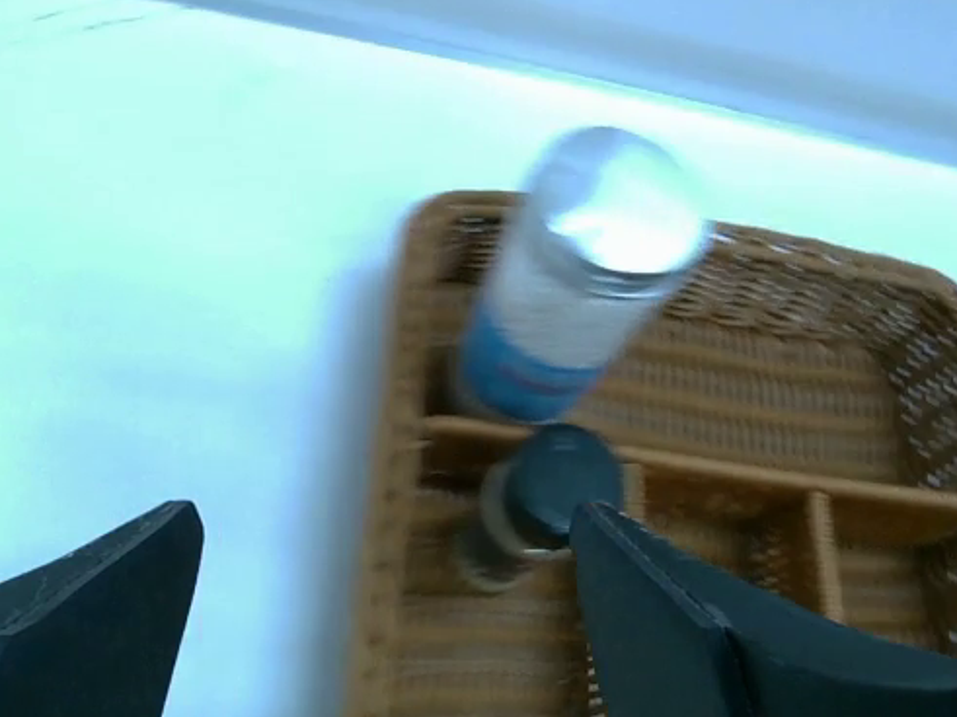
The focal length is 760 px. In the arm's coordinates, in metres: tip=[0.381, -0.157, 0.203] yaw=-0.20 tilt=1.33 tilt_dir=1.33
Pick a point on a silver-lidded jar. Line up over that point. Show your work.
Silver-lidded jar: pixel (605, 238)
Going straight down, the gripper lands at: (318, 666)
Gap right in the picture ≈ 0.071 m
Gap up in the picture ≈ 0.104 m
Picture right, in the arm's axes = (cos(yaw), sin(yaw)) = (cos(-0.20), sin(-0.20)) = (0.980, -0.199)
Picture up, in the arm's axes = (-sin(yaw), cos(yaw)) = (0.199, 0.980)
Move = gap right · picture right + gap up · picture up = 0.071 · (0.980, -0.199) + 0.104 · (0.199, 0.980) = (0.090, 0.088) m
New position = tip + move = (0.381, -0.157) + (0.090, 0.088) = (0.471, -0.069) m
Length of the move = √(0.090² + 0.088²) = 0.126 m
Already lined up (within 0.02 m)? 0.126 ≥ 0.02, so no
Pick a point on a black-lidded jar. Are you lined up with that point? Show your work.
Black-lidded jar: pixel (566, 468)
Going straight down, the gripper lands at: (318, 666)
Gap right in the picture ≈ 0.070 m
Gap up in the picture ≈ 0.048 m
Picture right, in the arm's axes = (cos(yaw), sin(yaw)) = (cos(-0.20), sin(-0.20)) = (0.980, -0.199)
Picture up, in the arm's axes = (-sin(yaw), cos(yaw)) = (0.199, 0.980)
Move = gap right · picture right + gap up · picture up = 0.070 · (0.980, -0.199) + 0.048 · (0.199, 0.980) = (0.078, 0.033) m
New position = tip + move = (0.381, -0.157) + (0.078, 0.033) = (0.459, -0.124) m
Length of the move = √(0.078² + 0.033²) = 0.085 m
Lined up (within 0.02 m)? 0.085 ≥ 0.02, so no
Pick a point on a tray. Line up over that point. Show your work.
Tray: pixel (807, 419)
Going straight down, the gripper lands at: (318, 666)
Gap right in the picture ≈ 0.246 m
Gap up in the picture ≈ 0.127 m
Picture right, in the arm's axes = (cos(yaw), sin(yaw)) = (cos(-0.20), sin(-0.20)) = (0.980, -0.199)
Picture up, in the arm's axes = (-sin(yaw), cos(yaw)) = (0.199, 0.980)
Move = gap right · picture right + gap up · picture up = 0.246 · (0.980, -0.199) + 0.127 · (0.199, 0.980) = (0.266, 0.076) m
New position = tip + move = (0.381, -0.157) + (0.266, 0.076) = (0.647, -0.081) m
Length of the move = √(0.266² + 0.076²) = 0.277 m
Already lined up (within 0.02 m)? 0.277 ≥ 0.02, so no
